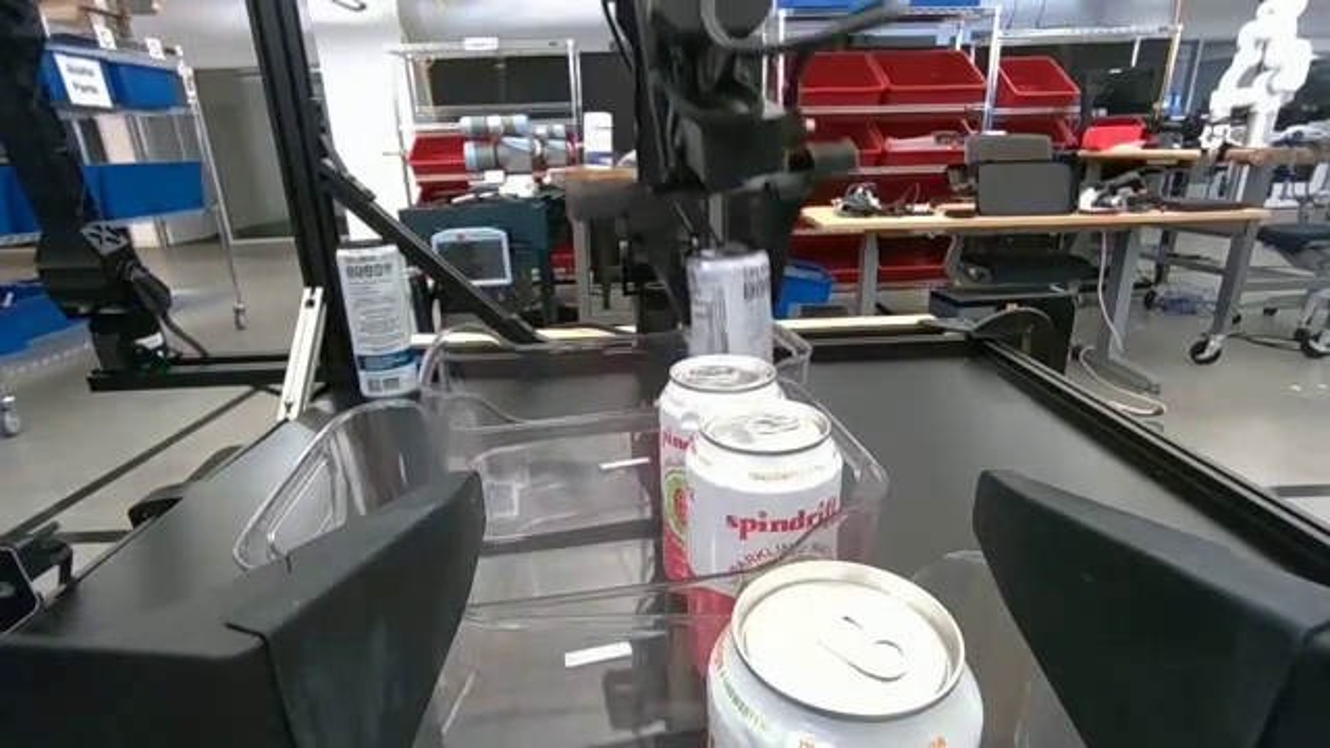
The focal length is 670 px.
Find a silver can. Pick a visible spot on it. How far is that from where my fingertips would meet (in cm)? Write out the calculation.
Where the fingertips would meet: pixel (732, 493), depth ~ 10.9 cm
Silver can: pixel (728, 277), depth ~ 41.0 cm
Ahead = object depth - fingertip depth = 41.0 - 10.9 = 30.1 cm
Right of the fingertips ~ 2.7 cm
Down from the fingertips ~ -8.1 cm
Total distance = sqrt(ahead**2 + right**2 + down**2) = sqrt(30.1**2 + 2.7**2 + (-8.1)**2) = 31.3 cm
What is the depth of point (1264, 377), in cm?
253.7
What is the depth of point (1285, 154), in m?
2.53
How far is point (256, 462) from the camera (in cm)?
54.1
